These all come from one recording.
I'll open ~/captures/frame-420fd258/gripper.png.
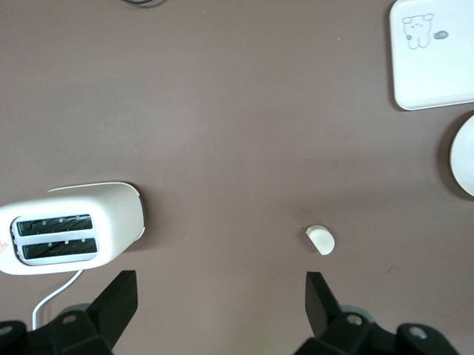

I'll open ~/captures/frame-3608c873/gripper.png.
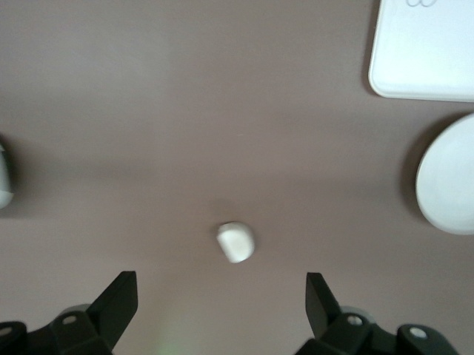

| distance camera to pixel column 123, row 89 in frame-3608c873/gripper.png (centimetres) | 43.1 |
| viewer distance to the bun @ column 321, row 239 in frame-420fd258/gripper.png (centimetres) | 60.1 |
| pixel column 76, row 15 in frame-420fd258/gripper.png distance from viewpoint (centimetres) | 58.3 |
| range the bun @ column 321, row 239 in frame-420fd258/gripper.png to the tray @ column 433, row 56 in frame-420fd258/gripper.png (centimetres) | 43.8 |
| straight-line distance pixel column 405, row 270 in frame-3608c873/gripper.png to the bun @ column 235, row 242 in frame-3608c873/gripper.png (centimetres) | 33.1 |
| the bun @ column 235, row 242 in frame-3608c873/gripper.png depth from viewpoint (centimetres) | 47.5 |
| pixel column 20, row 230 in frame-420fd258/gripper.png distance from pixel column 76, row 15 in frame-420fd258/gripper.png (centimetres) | 43.8 |
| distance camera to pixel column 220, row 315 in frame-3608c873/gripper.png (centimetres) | 56.3 |
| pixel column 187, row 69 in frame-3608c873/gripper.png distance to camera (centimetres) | 42.3 |
